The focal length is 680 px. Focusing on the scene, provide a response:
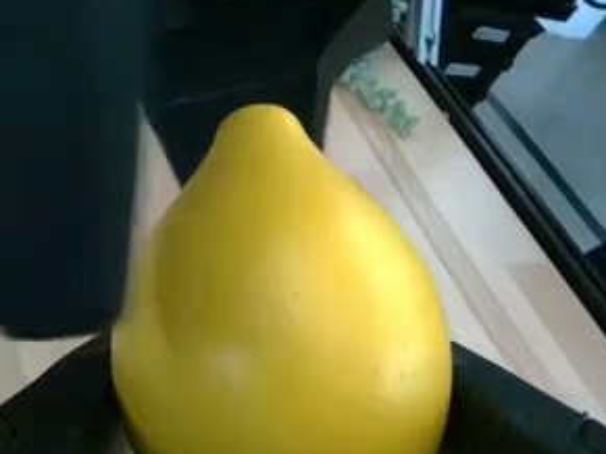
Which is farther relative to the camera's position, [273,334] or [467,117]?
[467,117]

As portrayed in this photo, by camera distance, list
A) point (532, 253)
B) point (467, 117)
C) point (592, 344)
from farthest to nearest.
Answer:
point (467, 117)
point (532, 253)
point (592, 344)

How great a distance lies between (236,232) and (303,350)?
16 mm

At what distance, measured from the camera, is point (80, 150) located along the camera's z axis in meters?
0.060

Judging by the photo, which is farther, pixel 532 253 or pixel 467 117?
pixel 467 117

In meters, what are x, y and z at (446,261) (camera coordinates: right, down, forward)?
(0.078, 0.019, 0.390)

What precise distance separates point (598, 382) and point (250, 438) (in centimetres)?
35.1

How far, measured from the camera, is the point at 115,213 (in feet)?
0.207

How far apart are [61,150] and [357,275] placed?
3.4cm

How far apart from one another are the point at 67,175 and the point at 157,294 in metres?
0.022

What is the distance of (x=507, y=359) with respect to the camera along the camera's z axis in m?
0.357

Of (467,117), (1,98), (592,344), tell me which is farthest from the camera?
(467,117)

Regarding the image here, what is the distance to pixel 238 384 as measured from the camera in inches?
2.80

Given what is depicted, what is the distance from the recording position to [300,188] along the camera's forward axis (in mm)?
81

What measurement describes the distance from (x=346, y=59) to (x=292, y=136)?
0.067 m

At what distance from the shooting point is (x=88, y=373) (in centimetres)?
8.1

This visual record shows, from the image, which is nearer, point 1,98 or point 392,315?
point 1,98

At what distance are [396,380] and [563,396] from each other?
31.3 cm

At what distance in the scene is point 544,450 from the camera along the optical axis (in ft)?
0.227

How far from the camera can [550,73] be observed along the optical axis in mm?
3038

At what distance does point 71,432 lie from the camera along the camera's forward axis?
2.60 inches

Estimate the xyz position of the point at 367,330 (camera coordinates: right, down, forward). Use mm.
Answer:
(7, 11, 74)

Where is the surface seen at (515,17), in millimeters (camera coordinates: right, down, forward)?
(203, -204, 696)
